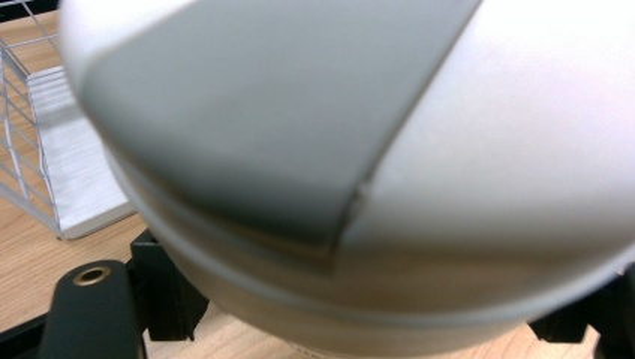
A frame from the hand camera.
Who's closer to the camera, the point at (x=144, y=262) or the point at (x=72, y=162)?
point at (x=144, y=262)

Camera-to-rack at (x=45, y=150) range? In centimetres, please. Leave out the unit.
19.9

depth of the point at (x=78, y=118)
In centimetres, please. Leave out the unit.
21.4

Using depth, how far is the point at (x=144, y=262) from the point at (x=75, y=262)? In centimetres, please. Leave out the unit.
14.5

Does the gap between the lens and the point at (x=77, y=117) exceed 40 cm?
no

